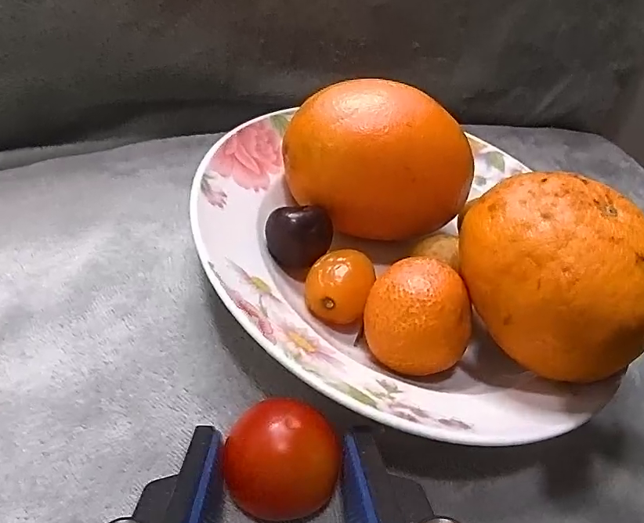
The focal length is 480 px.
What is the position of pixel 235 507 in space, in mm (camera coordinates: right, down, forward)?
(-23, 66, 115)

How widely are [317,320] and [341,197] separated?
45mm

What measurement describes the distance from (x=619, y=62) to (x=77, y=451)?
1.601ft

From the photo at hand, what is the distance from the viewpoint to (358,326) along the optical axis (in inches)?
6.46

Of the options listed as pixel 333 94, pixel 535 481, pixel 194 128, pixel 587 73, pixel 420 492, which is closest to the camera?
pixel 420 492

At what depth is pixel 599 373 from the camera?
0.413 ft

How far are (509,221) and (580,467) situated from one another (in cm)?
9.3

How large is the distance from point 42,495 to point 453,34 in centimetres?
32.5

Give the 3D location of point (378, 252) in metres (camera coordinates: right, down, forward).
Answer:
(0.023, -0.004, 0.196)

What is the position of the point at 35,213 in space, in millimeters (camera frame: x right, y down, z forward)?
(-122, -24, 181)

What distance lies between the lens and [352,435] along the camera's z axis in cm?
11.5

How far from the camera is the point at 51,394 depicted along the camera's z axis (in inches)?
4.96

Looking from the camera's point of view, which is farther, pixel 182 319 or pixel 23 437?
pixel 182 319

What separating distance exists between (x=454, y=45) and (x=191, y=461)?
29.8 cm

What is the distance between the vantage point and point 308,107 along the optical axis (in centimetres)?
17.4

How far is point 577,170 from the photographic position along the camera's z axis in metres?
0.33

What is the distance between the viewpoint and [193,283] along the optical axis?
17.1 cm

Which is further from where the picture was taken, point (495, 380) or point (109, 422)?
point (495, 380)

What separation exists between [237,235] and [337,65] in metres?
0.16

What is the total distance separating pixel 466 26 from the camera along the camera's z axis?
0.28 m

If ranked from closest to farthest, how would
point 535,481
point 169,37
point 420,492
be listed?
point 420,492 < point 535,481 < point 169,37

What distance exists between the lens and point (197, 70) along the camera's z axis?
0.744 feet
